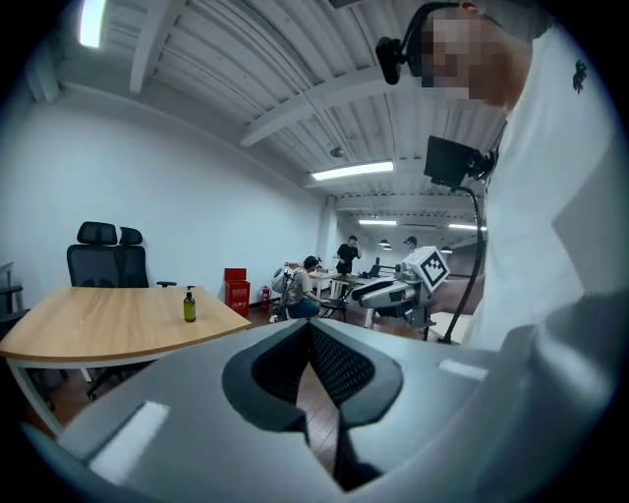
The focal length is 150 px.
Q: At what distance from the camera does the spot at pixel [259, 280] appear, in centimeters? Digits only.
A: 205.1
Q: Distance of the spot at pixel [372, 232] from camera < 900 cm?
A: yes
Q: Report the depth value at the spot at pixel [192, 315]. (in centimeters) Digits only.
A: 40.5
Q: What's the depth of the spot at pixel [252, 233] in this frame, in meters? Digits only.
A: 1.856
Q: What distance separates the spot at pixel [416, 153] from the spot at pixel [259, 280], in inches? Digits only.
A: 106.0
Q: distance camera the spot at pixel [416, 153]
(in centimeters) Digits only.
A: 143.4
